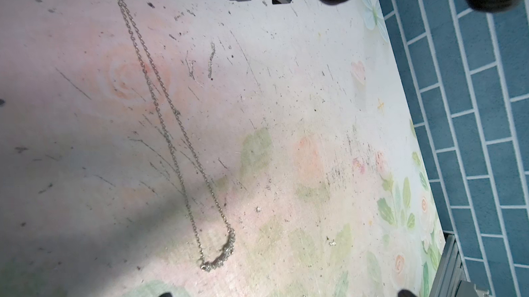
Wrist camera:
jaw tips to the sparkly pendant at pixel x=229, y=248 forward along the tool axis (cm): 5.5
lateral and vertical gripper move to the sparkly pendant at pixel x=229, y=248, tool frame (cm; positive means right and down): (-3.9, 3.1)
